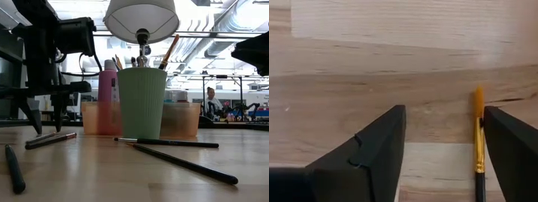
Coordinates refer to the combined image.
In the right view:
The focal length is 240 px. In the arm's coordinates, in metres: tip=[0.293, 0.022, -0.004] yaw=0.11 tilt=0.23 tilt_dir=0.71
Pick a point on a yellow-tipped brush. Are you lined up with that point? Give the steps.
Yellow-tipped brush: pixel (478, 133)
Going straight down, the gripper lands at: (442, 115)
Offset right in the picture ≈ 0.017 m
Offset up in the picture ≈ -0.010 m
Picture right, in the arm's axes = (cos(yaw), sin(yaw)) = (cos(0.11), sin(0.11)) = (0.994, 0.110)
Picture up, in the arm's axes = (-sin(yaw), cos(yaw)) = (-0.110, 0.994)
Move = offset right × picture right + offset up × picture up = 0.017 × (0.994, 0.110) + (-0.010) × (-0.110, 0.994) = (0.018, -0.008) m
Target = tip + move = (0.293, 0.022) + (0.018, -0.008) = (0.311, 0.014) m
Length of the move = √(0.018² + (-0.008)²) = 0.01970 m
Lined up (within 0.02 m)? 0.01970 < 0.02, so yes
